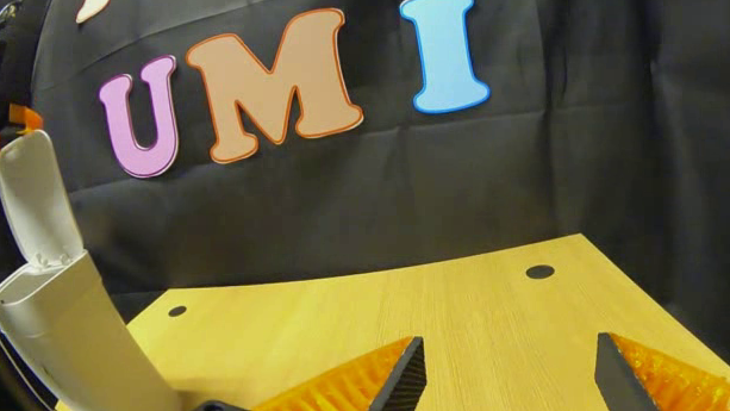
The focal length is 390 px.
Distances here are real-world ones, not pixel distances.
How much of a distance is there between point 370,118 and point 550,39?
0.45 m

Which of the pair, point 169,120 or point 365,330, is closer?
point 365,330

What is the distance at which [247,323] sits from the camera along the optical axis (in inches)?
30.40

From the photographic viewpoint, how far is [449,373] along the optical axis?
49.7 cm

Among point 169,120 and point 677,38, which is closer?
point 677,38

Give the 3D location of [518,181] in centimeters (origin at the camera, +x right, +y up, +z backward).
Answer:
(34.5, 6.4, -84.0)

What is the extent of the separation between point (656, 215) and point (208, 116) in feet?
3.81

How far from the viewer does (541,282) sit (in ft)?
2.25

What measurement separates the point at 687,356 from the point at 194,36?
46.53 inches

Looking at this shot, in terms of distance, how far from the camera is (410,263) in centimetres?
93.4

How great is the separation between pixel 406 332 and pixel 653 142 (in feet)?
2.51

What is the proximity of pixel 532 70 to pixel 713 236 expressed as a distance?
1.969 ft

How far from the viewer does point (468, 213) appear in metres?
0.88

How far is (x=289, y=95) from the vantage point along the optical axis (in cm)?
85.9

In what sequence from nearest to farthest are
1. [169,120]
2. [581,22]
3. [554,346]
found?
1. [554,346]
2. [581,22]
3. [169,120]

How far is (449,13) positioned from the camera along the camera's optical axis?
769 mm

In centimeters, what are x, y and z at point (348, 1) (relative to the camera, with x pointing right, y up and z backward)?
(-7.5, 51.3, -78.9)

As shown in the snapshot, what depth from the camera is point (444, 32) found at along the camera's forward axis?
78.2cm

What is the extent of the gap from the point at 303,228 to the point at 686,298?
991 mm

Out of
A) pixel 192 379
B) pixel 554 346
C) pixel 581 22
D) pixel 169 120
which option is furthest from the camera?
pixel 169 120

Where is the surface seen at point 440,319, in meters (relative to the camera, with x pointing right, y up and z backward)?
(0.121, -0.224, -0.647)

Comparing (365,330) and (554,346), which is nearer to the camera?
(554,346)

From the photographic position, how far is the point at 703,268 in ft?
2.13
